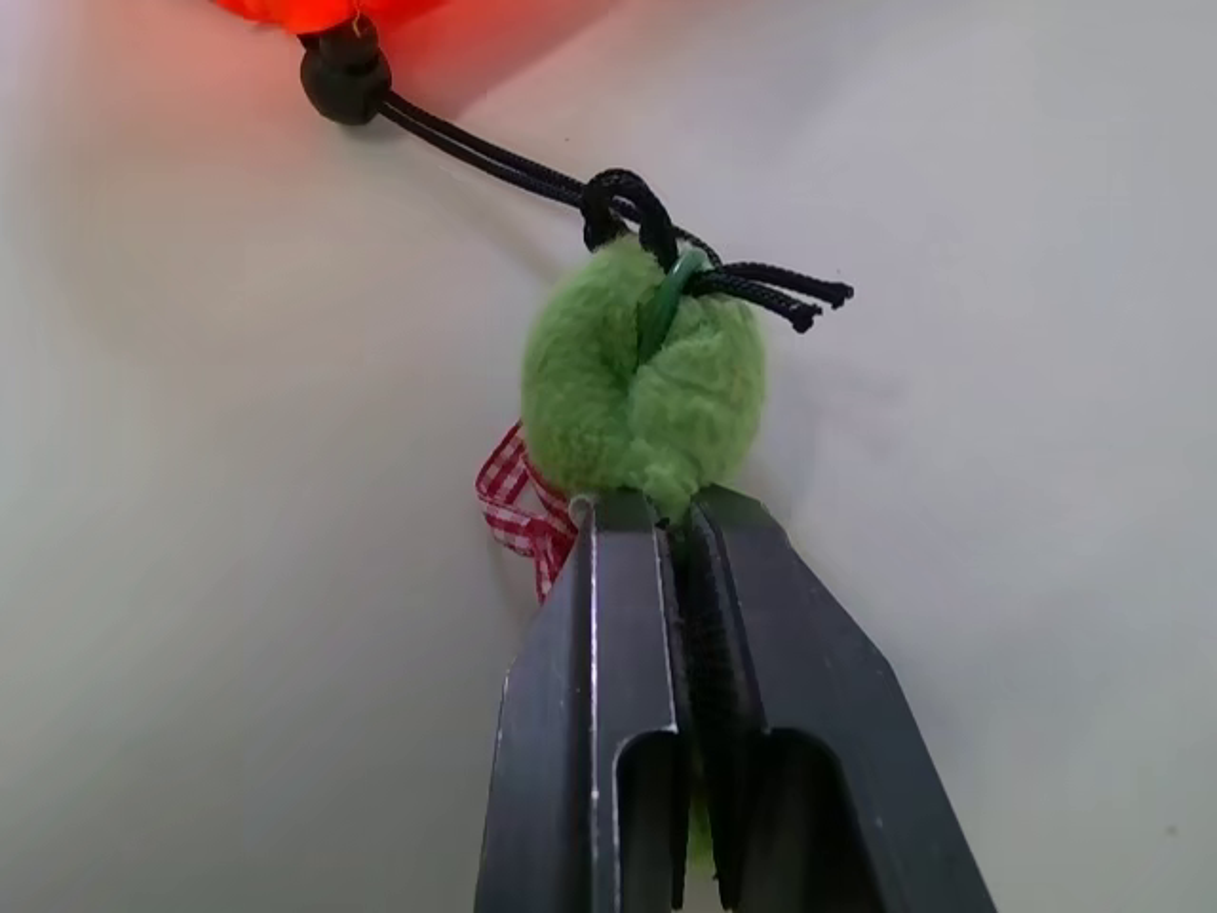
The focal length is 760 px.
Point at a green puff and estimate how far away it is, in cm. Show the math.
Position in the image: (666, 427)
Edges: (535, 326), (746, 451)
Size in pixels = √((746 - 535)² + (451 - 326)²) = 245 px
Real size ≈ 3.3 cm
Distance = focal length × real size / size in pixels = 760 × 3.3 / 245 = 10.2 cm
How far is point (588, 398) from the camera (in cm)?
9.8
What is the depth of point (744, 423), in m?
0.097
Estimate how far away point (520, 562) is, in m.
0.111
